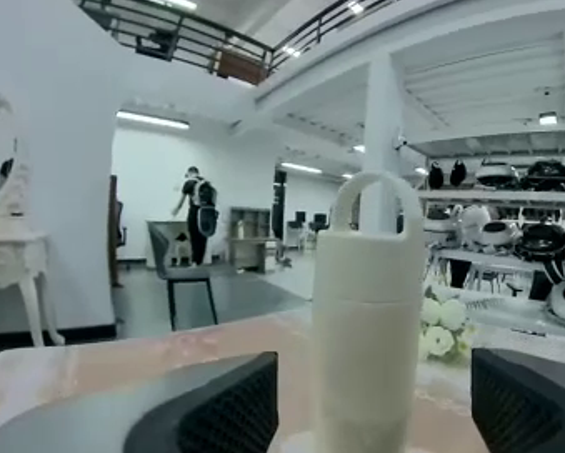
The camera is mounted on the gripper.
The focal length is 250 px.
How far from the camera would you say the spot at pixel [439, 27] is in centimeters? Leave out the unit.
136
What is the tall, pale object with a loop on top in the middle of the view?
It is a cream bottle with a loop handle on its lid.
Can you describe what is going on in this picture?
A table with a pinkish surface is seen close up from a gripper, with a pale container standing between the dark jaws. Behind it is a large white room with a chair, a person wearing a backpack, and shelves full of equipment. A railing runs along an upper level overhead.
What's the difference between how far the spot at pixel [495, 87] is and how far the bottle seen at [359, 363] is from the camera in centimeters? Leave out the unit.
184
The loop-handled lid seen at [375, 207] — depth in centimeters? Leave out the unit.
184
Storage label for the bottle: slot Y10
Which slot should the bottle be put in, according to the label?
Slot Y10
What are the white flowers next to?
The cream bottle
